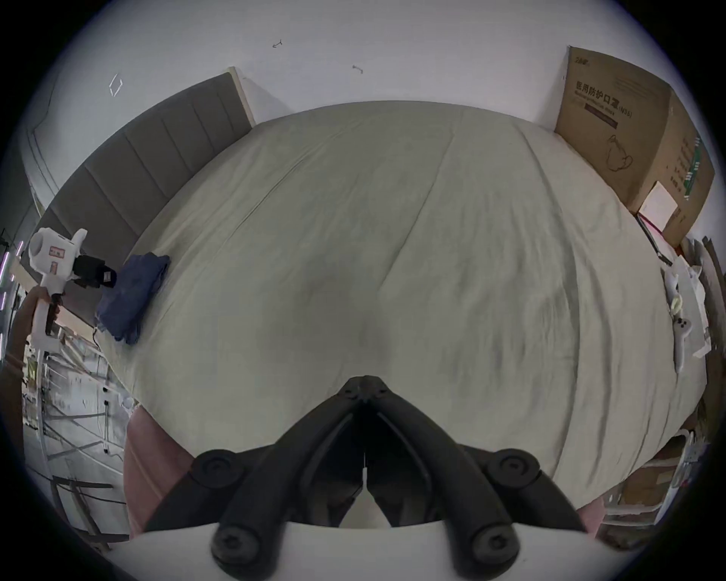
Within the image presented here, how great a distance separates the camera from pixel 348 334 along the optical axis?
7.38 inches

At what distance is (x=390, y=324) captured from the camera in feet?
0.61

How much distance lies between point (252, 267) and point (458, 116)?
2.409ft

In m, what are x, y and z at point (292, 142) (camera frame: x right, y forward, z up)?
(-0.189, 0.472, 0.400)

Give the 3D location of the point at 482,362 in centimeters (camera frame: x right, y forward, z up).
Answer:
(10.1, 15.7, -6.0)

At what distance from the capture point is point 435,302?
0.630ft

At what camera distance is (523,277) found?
191mm

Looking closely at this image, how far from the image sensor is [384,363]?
0.558 feet

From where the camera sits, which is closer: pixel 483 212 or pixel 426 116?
pixel 483 212

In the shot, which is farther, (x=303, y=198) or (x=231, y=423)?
(x=303, y=198)

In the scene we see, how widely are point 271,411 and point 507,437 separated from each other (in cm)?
20.1

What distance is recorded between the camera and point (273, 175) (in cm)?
37.2

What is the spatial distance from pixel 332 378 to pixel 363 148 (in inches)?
16.74

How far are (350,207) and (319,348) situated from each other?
0.624ft

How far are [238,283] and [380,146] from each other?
37.4 cm

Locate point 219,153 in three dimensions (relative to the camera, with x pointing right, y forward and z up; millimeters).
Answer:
(-610, 655, 587)

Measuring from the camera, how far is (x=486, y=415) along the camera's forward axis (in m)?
0.13

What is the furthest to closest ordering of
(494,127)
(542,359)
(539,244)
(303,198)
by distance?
1. (494,127)
2. (303,198)
3. (539,244)
4. (542,359)

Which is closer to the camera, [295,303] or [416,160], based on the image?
[295,303]

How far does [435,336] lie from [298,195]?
0.29 m

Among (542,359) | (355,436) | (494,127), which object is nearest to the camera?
(355,436)

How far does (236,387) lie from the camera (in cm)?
17.2

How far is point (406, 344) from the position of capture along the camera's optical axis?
17.6 cm
